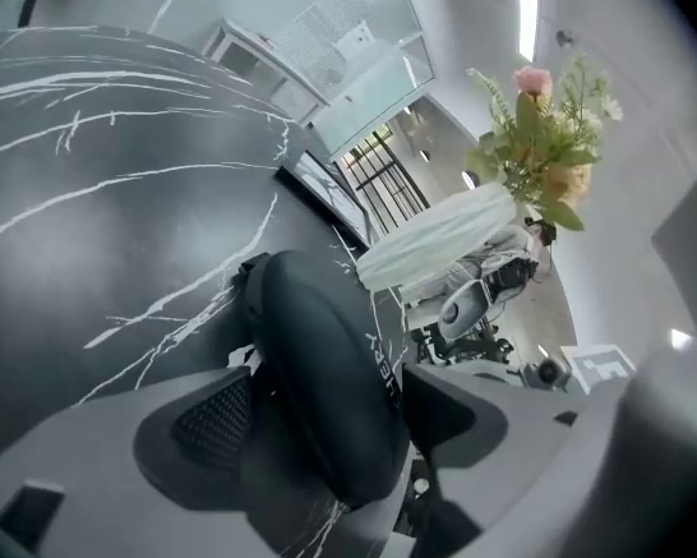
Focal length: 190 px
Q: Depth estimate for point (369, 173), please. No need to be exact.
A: 338 centimeters
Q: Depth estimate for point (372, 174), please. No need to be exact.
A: 336 centimeters
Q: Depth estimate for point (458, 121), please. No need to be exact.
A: 223 centimeters
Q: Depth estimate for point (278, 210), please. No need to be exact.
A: 19 centimeters
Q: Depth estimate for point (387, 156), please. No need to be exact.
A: 319 centimeters
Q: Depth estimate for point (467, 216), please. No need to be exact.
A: 19 centimeters
